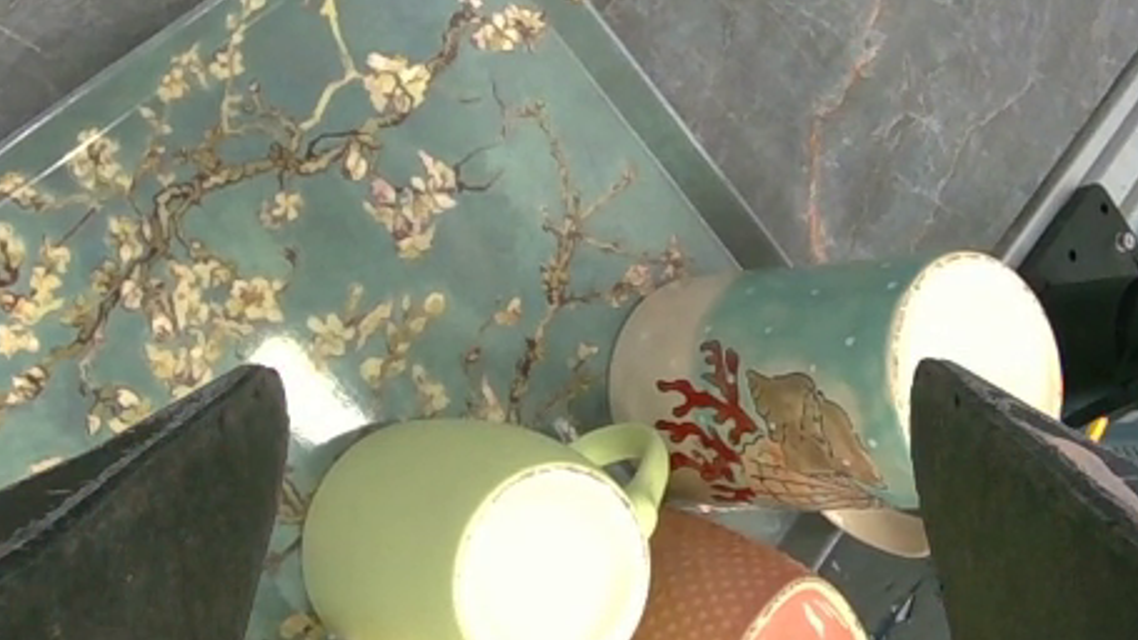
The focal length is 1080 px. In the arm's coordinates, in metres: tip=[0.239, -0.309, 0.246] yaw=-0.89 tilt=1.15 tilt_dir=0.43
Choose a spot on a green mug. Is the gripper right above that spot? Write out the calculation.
Green mug: pixel (476, 538)
Spot straight below the gripper: (256, 437)
Offset right in the image ≈ 0.034 m
Offset up in the image ≈ -0.028 m
Image right, in the arm's axes = (cos(yaw), sin(yaw)) = (cos(-0.89), sin(-0.89)) = (0.629, -0.777)
Image up, in the arm's axes = (-sin(yaw), cos(yaw)) = (0.777, 0.629)
Move = offset right · image right + offset up · image up = 0.034 · (0.629, -0.777) + (-0.028) · (0.777, 0.629) = (0.000, -0.044) m
New position = tip + move = (0.239, -0.309) + (0.000, -0.044) = (0.239, -0.353) m
Distance to move = √(0.000² + (-0.044)²) = 0.044 m
Lined up (within 0.02 m)? 0.044 ≥ 0.02, so no
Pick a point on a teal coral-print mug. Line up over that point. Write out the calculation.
Teal coral-print mug: pixel (764, 356)
Spot straight below the gripper: (256, 437)
Offset right in the image ≈ 0.138 m
Offset up in the image ≈ 0.024 m
Image right, in the arm's axes = (cos(yaw), sin(yaw)) = (cos(-0.89), sin(-0.89)) = (0.629, -0.777)
Image up, in the arm's axes = (-sin(yaw), cos(yaw)) = (0.777, 0.629)
Move = offset right · image right + offset up · image up = 0.138 · (0.629, -0.777) + 0.024 · (0.777, 0.629) = (0.105, -0.092) m
New position = tip + move = (0.239, -0.309) + (0.105, -0.092) = (0.344, -0.401) m
Distance to move = √(0.105² + (-0.092)²) = 0.140 m
Lined up already (within 0.02 m)? 0.140 ≥ 0.02, so no
